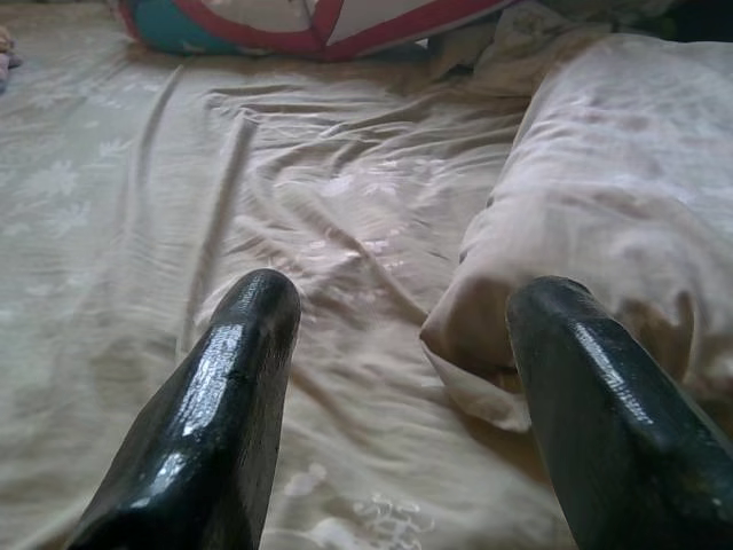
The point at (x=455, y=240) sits 51.3 cm from the camera.
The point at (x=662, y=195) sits 34.6 cm from the camera.
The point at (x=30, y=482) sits 32.0 cm from the camera.
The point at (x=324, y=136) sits 70.3 cm from the camera.
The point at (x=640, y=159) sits 40.5 cm from the camera.
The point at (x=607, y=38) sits 65.1 cm from the camera.
